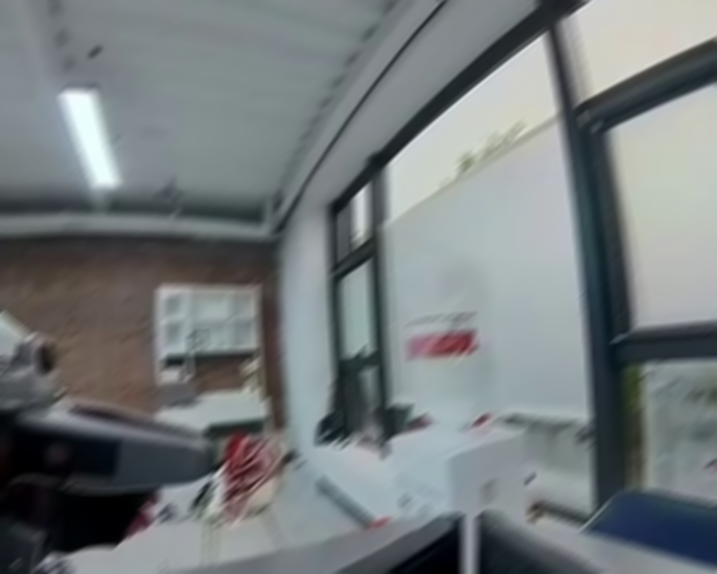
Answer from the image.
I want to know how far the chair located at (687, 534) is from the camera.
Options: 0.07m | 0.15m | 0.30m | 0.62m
0.30m
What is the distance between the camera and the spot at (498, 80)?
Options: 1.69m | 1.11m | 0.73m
1.69m
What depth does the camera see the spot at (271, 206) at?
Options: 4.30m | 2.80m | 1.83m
4.30m
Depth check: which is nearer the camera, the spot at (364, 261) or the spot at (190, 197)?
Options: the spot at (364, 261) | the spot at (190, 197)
the spot at (364, 261)
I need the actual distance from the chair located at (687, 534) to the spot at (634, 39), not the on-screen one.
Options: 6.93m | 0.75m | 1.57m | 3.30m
1.57m
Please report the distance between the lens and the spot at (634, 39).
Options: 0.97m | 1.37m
0.97m
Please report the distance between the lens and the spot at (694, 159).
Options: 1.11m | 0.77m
0.77m
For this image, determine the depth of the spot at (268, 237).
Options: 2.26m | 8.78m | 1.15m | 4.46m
4.46m
